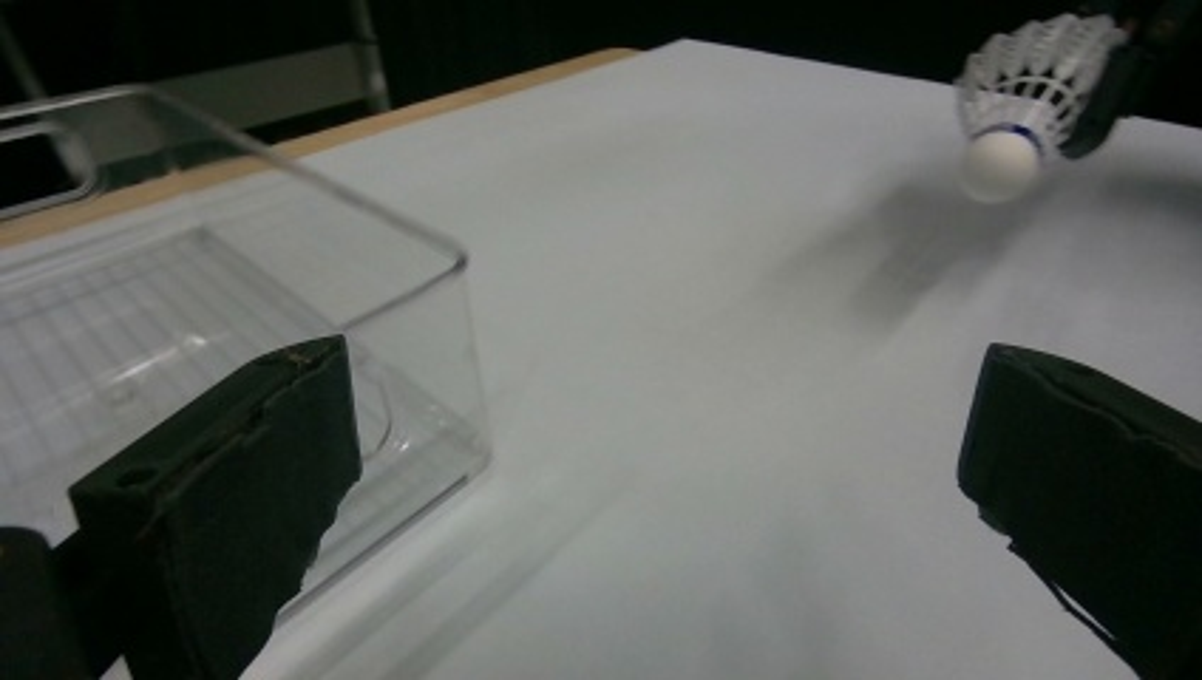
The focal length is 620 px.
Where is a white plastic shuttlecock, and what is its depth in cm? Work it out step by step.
Location: (1024, 86)
Endpoints: (967, 67), (1072, 124)
Size in pixels = √((1072 - 967)² + (124 - 67)²) = 119 px
Actual size ≈ 4.8 cm
Depth = focal length · actual size / size in pixels = 620 · 4.8 / 119 = 25.0 cm
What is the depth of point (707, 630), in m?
0.163
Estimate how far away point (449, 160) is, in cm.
41.0
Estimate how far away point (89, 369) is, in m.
0.246
